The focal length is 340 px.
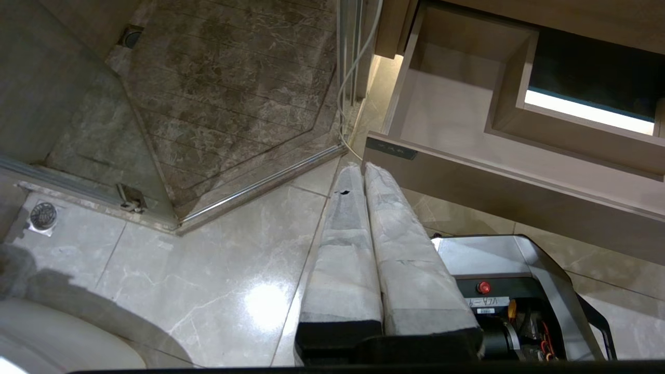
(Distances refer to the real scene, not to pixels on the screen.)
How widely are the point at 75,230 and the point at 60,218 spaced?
31 mm

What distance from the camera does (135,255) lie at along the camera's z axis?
54.1 cm

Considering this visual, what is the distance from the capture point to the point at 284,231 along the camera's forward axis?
1.935 feet

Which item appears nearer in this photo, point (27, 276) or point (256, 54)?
point (27, 276)

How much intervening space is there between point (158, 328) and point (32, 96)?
455mm

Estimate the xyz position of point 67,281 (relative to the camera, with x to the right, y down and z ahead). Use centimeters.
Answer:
(-40.3, 14.0, 51.8)

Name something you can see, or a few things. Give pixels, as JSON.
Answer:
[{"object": "drawer", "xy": [447, 120]}]

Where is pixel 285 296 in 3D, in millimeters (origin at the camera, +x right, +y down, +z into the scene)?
(-74, 173, 554)

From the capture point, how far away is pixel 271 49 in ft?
2.262

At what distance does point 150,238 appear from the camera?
0.550m

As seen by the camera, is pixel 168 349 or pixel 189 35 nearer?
pixel 168 349

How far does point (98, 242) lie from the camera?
0.539 meters

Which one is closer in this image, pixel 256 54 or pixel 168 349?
pixel 168 349

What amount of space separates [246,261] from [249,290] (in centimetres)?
4.6

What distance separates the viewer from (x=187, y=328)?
0.521 meters

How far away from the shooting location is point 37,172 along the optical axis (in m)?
0.546

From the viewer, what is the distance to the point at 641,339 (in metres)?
0.597

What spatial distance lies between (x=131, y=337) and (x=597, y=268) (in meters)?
0.820
